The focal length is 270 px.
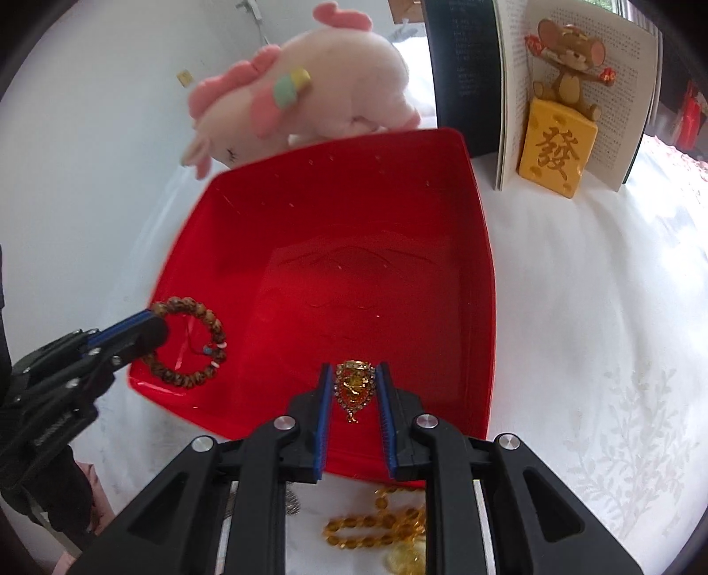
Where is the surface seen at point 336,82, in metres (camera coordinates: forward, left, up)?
(0.219, 0.018, 0.234)

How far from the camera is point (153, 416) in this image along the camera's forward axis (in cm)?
21.9

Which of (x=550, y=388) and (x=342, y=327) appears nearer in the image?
(x=550, y=388)

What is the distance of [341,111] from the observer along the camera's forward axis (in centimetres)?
25.6

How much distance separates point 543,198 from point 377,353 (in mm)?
212

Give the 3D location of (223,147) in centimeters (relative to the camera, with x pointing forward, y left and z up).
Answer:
(26.0, 15.7, 18.6)

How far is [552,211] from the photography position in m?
0.190

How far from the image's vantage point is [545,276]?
0.168 m

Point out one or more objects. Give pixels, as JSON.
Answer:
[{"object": "gold pendant", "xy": [354, 389]}, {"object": "mouse figurine", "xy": [562, 133]}]

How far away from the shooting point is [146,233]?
15.91 inches

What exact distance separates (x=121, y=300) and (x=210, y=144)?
0.310 meters

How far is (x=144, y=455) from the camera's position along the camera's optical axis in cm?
20.2

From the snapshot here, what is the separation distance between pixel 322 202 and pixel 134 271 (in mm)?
366

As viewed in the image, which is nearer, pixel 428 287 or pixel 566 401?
pixel 566 401

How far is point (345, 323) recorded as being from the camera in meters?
0.203

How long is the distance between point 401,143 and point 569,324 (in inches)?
7.50

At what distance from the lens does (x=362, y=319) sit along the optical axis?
0.659 feet

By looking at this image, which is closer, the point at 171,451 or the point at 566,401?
the point at 566,401
